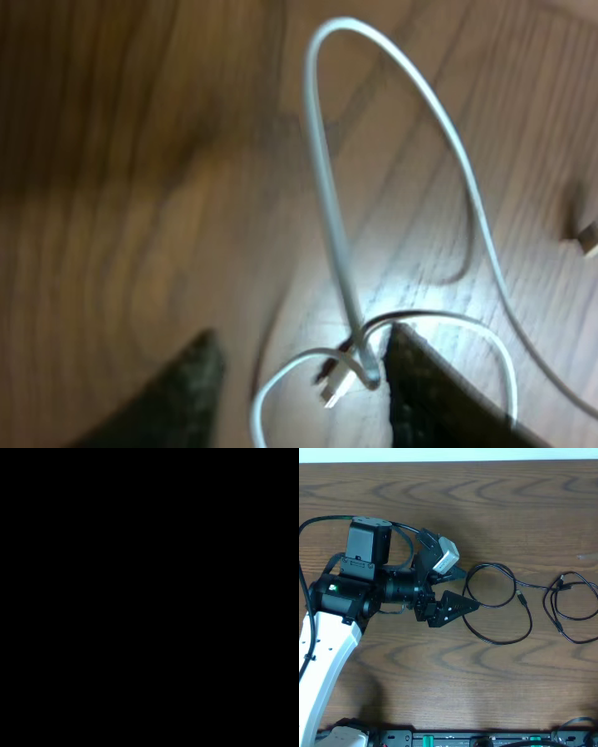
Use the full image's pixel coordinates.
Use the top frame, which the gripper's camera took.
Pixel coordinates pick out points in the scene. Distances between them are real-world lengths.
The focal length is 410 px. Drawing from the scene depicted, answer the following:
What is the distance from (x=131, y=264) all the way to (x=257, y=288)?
52 millimetres

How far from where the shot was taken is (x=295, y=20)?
0.503ft

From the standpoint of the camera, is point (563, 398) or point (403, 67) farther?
point (563, 398)

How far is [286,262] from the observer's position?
172 mm

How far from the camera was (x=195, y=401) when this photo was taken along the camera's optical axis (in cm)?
7.7

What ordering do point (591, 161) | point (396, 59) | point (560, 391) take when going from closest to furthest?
point (396, 59)
point (591, 161)
point (560, 391)

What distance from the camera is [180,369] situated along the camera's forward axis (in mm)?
73

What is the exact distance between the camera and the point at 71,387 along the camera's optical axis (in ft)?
0.551

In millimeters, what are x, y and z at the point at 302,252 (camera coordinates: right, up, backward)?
(1, -12, -172)

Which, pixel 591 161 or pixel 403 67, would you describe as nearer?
pixel 403 67

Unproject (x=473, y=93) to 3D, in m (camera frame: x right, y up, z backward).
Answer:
(0.073, 0.055, -0.169)

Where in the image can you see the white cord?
(333, 224)

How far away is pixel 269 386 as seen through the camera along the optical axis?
0.182 metres

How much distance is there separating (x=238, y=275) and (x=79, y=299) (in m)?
0.065

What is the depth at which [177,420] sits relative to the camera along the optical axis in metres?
0.067

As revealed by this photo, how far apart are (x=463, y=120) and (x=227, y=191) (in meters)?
0.103

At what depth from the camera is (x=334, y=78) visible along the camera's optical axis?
16.0 centimetres

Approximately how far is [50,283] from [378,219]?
0.446 feet
